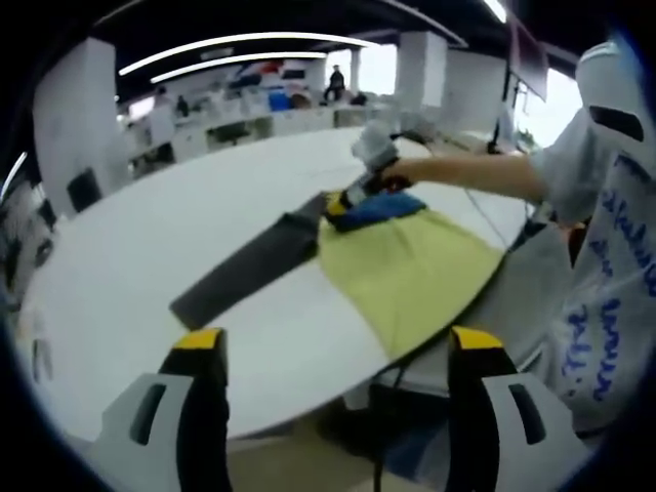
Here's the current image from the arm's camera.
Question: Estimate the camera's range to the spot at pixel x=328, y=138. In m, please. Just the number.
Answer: 1.064

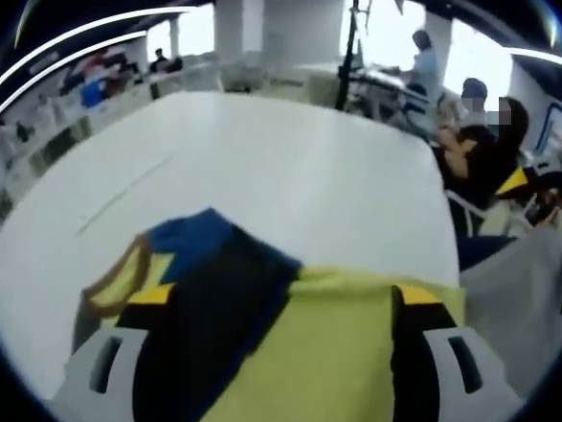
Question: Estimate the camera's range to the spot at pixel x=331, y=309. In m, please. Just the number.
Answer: 0.186

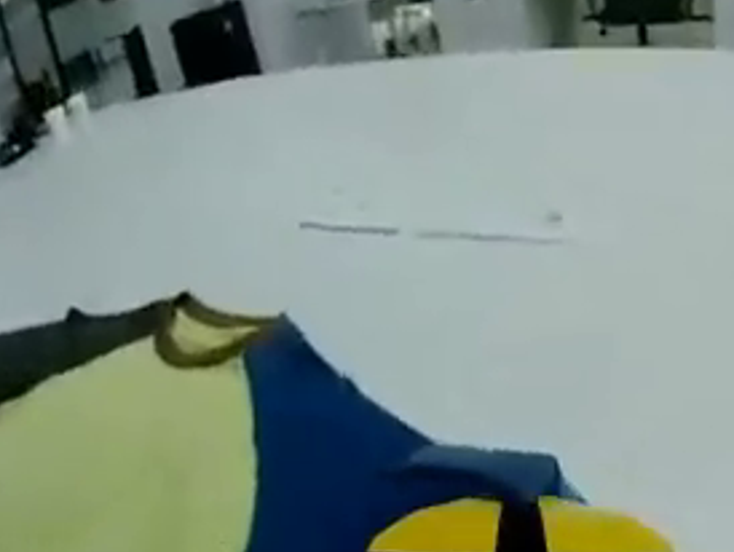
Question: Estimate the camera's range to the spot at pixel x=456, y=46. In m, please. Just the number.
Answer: 2.310

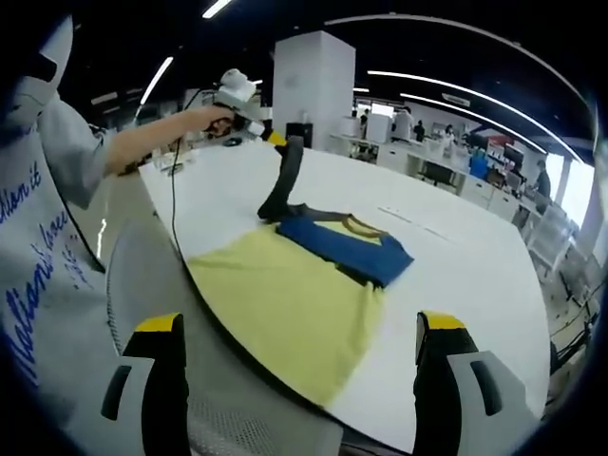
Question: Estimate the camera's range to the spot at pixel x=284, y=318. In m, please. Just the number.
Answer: 0.294

